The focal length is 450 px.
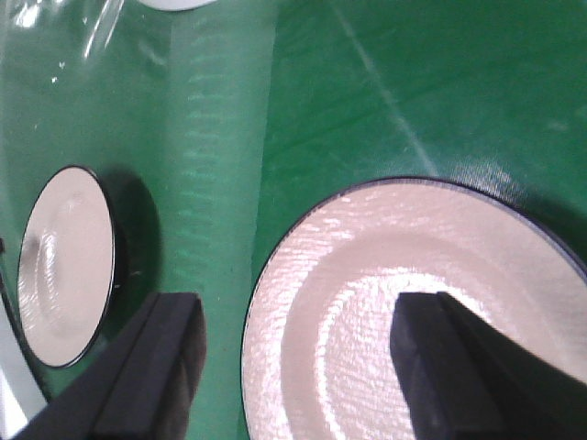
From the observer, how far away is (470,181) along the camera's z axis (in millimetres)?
271

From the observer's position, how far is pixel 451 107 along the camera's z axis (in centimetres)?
28.6

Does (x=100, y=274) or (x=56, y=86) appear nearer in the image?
(x=100, y=274)

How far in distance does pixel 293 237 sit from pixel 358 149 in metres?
0.08

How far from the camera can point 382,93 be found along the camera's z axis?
32.1 cm

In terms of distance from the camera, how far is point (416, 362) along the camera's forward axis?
91mm

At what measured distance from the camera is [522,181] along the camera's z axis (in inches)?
9.97

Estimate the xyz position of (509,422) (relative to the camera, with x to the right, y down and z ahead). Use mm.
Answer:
(31, 32, 66)

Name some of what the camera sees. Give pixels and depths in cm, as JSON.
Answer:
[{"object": "green belt", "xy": [367, 82], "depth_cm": 33.0}]

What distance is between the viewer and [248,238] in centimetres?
38.6

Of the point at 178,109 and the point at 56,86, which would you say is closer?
the point at 178,109

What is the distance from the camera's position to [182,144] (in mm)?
461

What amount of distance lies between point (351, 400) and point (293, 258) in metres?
0.10

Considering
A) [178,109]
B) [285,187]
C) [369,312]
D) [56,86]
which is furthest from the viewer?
[56,86]

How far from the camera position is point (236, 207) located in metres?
0.40

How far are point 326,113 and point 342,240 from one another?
0.355ft

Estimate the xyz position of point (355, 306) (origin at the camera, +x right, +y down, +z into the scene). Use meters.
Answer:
(0.041, 0.067, 0.295)
